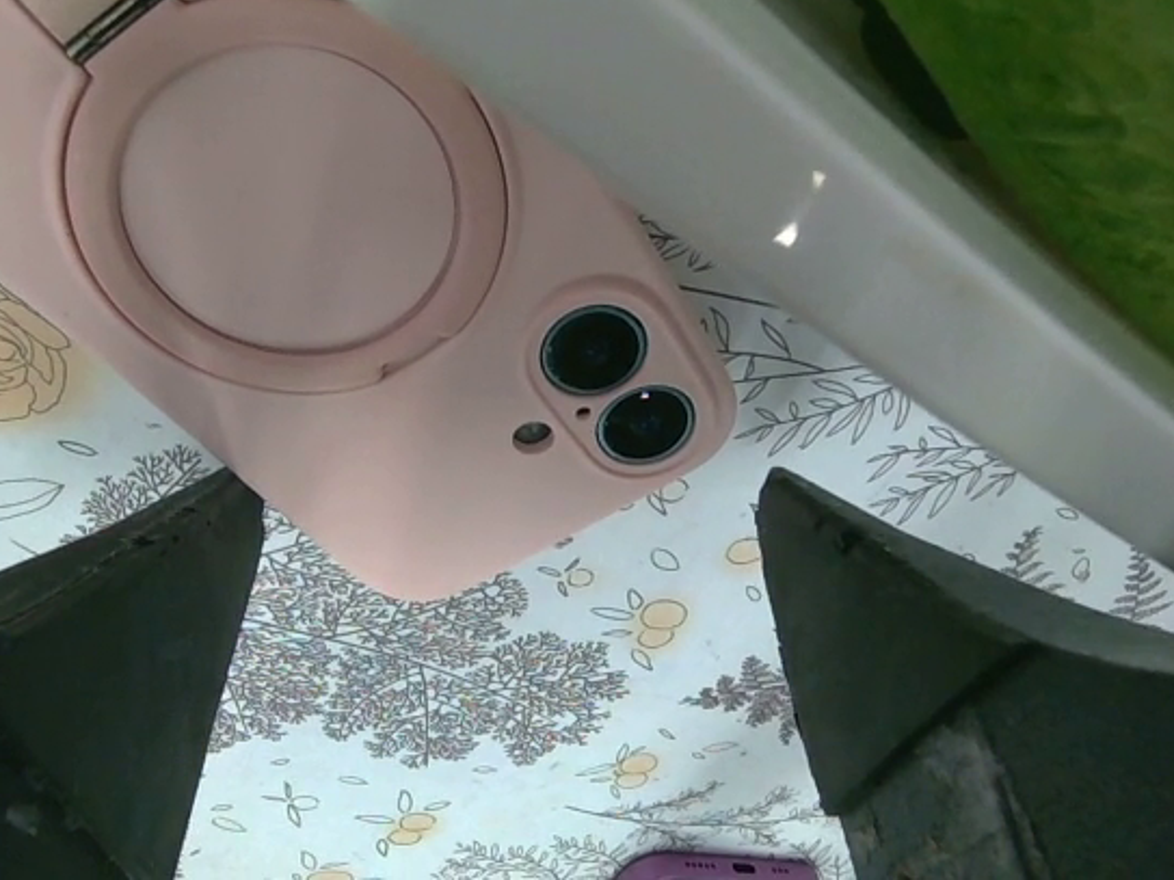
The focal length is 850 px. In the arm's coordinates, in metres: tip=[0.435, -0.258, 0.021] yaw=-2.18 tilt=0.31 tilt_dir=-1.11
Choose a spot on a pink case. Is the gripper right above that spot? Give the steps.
Pink case: at (327, 262)
Going straight down, the gripper lands at: (504, 478)
Gap right in the picture ≈ -0.026 m
Gap up in the picture ≈ 0.048 m
Picture right, in the arm's axes = (cos(yaw), sin(yaw)) = (cos(-2.18), sin(-2.18)) = (-0.572, -0.820)
Picture up, in the arm's axes = (-sin(yaw), cos(yaw)) = (0.820, -0.572)
Move = gap right × picture right + gap up × picture up = -0.026 × (-0.572, -0.820) + 0.048 × (0.820, -0.572) = (0.054, -0.006) m
Target = tip + move = (0.435, -0.258) + (0.054, -0.006) = (0.489, -0.264) m
Length of the move = √(0.054² + (-0.006)²) = 0.054 m
Lined up (within 0.02 m)? 0.054 ≥ 0.02, so no
